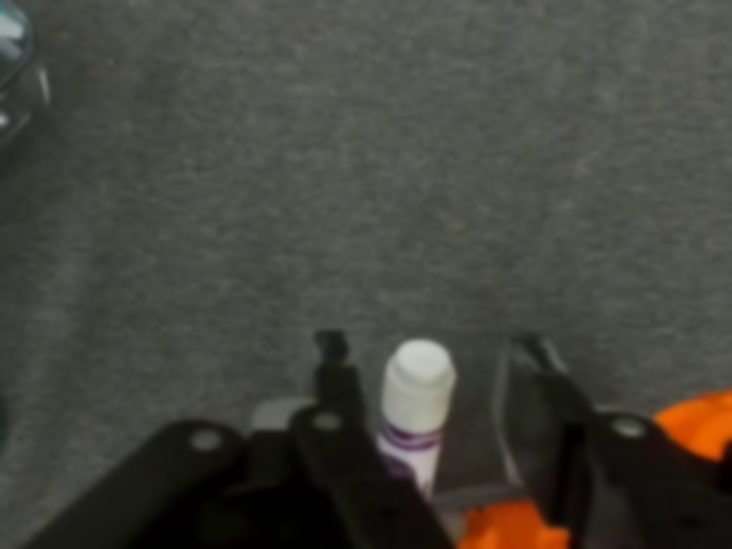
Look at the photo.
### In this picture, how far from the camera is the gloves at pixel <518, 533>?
24.5 centimeters, roughly.

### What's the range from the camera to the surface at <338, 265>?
Around 31.2 centimeters.

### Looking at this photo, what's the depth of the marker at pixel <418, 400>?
18.0 centimeters from the camera.

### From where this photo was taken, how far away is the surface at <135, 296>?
I'd say 29.6 centimeters.

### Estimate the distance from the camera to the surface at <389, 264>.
It's about 31.7 centimeters away.

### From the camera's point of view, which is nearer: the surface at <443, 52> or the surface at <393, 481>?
I'd say the surface at <393, 481>.

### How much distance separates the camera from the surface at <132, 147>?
It's about 29.9 centimeters away.

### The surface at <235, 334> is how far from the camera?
About 30.2 centimeters from the camera.

